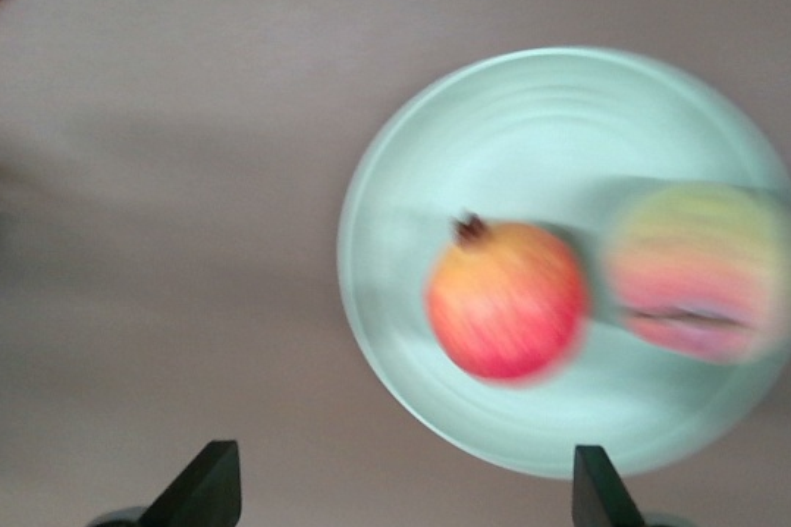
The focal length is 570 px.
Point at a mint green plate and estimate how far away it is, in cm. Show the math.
Location: (542, 137)
Edge pixels: (555, 476), (577, 49)
Size in pixels = √((577 - 555)² + (476 - 49)²) = 428 px
Actual size ≈ 22.5 cm
Depth = focal length · actual size / size in pixels = 570 · 22.5 / 428 = 30.0 cm
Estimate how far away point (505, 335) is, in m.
0.223
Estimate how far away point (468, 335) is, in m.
0.226
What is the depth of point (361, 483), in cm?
36.6
